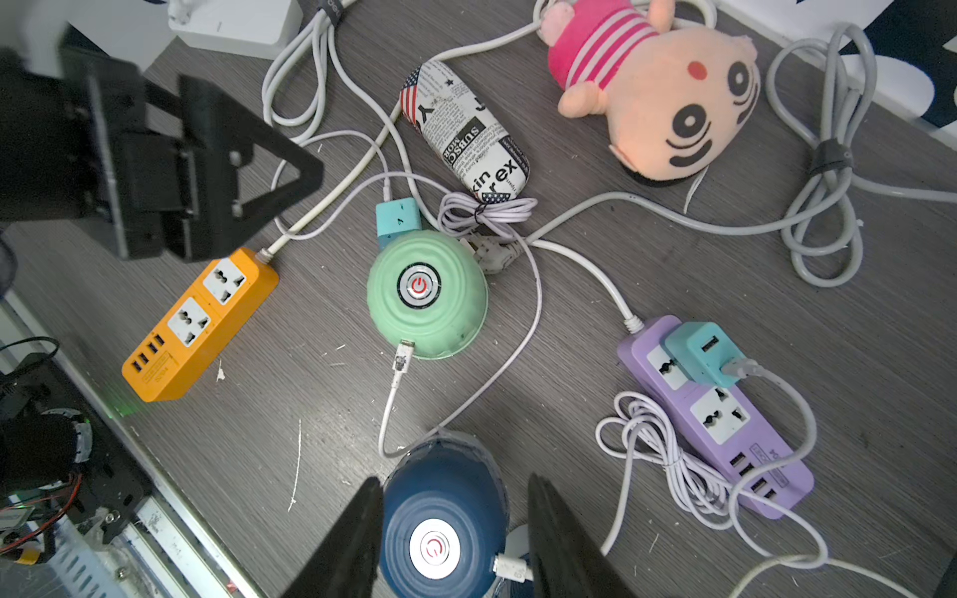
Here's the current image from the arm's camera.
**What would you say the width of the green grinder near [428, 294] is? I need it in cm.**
Roughly 8 cm.

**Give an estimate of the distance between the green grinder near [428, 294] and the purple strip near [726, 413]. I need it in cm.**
Somewhere around 25 cm.

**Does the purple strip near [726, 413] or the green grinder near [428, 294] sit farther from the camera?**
Probably the purple strip.

